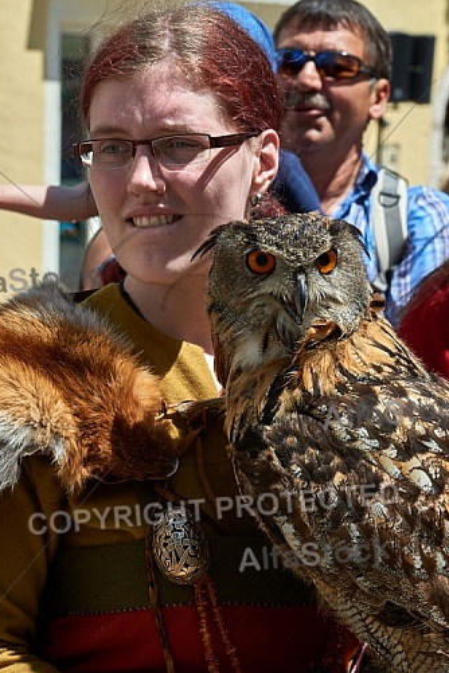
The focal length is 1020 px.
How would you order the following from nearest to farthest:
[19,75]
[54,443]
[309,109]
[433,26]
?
[54,443] → [309,109] → [19,75] → [433,26]

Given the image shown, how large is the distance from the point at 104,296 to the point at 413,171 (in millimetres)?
7995

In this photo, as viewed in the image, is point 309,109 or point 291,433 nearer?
point 291,433

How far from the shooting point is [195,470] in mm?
1652

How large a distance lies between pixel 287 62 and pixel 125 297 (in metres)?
1.77

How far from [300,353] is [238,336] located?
114mm

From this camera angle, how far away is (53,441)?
1.52 m

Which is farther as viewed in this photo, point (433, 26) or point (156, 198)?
point (433, 26)

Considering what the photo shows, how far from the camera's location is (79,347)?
1612mm

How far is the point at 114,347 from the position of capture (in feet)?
5.41

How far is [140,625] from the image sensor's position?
1.57 meters

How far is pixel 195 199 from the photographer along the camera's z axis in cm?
172

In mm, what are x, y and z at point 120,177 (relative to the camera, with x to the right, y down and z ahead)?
(-175, -267, 1713)

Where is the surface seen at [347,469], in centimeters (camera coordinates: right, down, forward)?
(19, 20, 155)

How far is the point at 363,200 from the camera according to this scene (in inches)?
130

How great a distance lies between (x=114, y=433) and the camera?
5.14 feet

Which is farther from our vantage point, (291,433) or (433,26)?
(433,26)

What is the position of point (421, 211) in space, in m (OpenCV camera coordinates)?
(0.63, -0.40, 3.29)

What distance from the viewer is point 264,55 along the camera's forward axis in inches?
74.5

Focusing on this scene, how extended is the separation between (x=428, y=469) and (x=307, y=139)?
75.6 inches

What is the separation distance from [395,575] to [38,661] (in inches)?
22.0

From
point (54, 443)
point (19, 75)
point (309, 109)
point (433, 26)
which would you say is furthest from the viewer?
point (433, 26)

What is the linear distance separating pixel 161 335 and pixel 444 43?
8851mm
